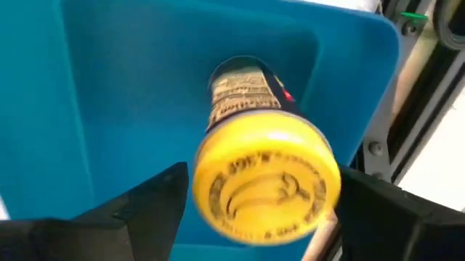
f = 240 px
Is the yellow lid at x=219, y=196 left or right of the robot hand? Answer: Left, as far as I can tell.
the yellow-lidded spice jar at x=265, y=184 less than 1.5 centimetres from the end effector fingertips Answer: No.
